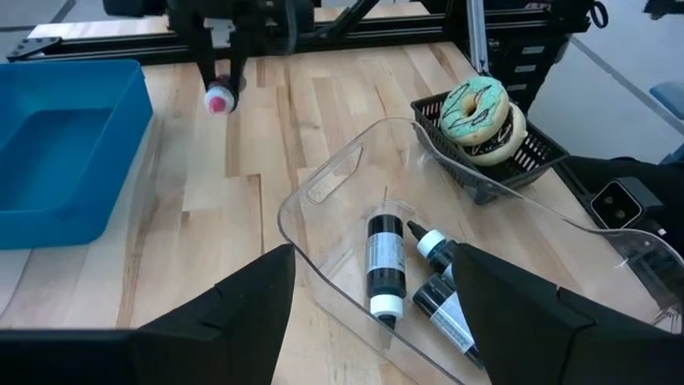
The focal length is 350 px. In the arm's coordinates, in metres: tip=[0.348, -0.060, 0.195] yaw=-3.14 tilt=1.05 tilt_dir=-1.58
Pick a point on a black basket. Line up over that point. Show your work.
Black basket: pixel (513, 160)
Going straight down, the gripper lands: below the image
Offset right in the image ≈ 0.199 m
Offset up in the image ≈ 0.253 m
Image right, in the arm's axes = (cos(yaw), sin(yaw)) = (cos(-3.14), sin(-3.14)) = (-1.000, -0.002)
Image up, in the arm's axes = (-sin(yaw), cos(yaw)) = (0.002, -1.000)
Move = offset right × image right + offset up × image up = 0.199 × (-1.000, -0.002) + 0.253 × (0.002, -1.000) = (-0.198, -0.253) m
Target = tip + move = (0.348, -0.060) + (-0.198, -0.253) = (0.150, -0.313) m
Length of the move = √((-0.198)² + (-0.253)²) = 0.321 m
Lined up before the move (within 0.02 m)? 0.321 ≥ 0.02, so no
